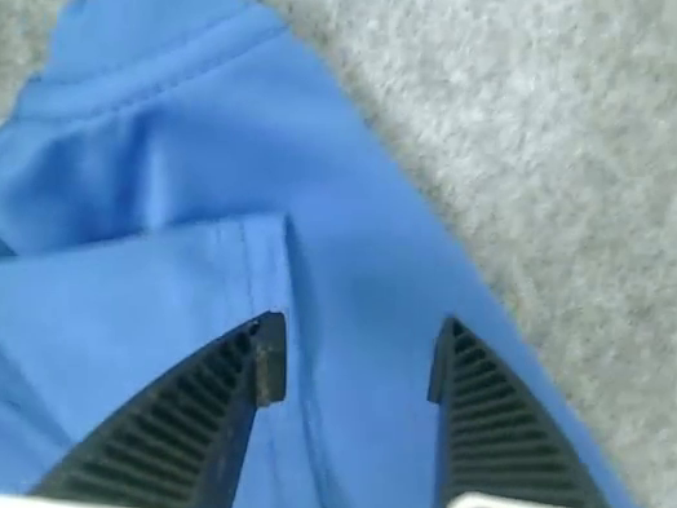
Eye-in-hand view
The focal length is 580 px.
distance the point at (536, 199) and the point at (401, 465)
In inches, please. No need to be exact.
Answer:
3 inches
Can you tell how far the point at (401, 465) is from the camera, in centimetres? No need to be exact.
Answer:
17 centimetres
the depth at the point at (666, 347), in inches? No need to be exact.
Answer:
7 inches
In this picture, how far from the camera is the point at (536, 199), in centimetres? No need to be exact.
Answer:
16 centimetres
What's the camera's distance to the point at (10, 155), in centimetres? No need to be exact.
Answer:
13 centimetres
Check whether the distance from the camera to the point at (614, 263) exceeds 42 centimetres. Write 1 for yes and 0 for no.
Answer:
0
